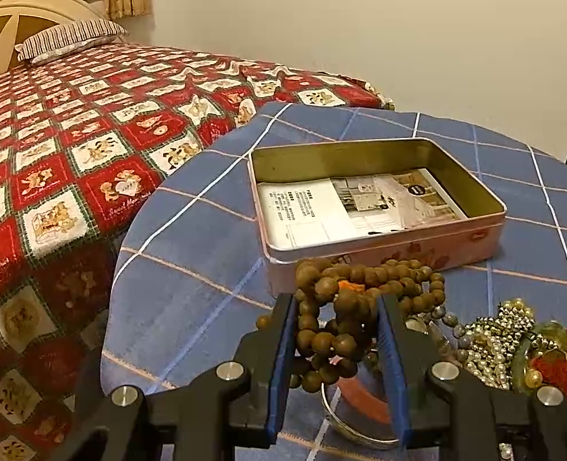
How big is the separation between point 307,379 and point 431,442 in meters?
0.054

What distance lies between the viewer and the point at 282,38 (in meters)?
1.815

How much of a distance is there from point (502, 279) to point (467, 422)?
24.6cm

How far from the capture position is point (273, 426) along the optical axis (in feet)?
0.217

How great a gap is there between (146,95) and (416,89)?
1.232 meters

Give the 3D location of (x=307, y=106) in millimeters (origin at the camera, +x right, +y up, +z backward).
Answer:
(32, 182, -495)

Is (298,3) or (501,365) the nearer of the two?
(501,365)

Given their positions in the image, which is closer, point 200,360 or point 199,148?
point 200,360

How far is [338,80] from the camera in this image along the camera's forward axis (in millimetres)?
727

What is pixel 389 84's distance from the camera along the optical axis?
1.516 metres

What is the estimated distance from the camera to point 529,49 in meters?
0.975

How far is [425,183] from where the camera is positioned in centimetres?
36.3

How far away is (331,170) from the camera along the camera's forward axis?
37.1cm

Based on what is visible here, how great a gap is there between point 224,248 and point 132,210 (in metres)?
0.164

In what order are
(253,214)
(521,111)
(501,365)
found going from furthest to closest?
1. (521,111)
2. (253,214)
3. (501,365)

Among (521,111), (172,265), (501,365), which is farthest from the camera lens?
(521,111)

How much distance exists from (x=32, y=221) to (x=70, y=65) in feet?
4.056

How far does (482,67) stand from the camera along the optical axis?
1.159 meters

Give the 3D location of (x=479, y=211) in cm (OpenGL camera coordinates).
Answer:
(18.0, 1.6, -29.1)

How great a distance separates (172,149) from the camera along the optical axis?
0.454 metres

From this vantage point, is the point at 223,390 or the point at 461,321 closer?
the point at 223,390

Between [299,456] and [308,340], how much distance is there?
9.0 centimetres

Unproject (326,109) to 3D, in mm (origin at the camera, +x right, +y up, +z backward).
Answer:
(61, 177, -496)
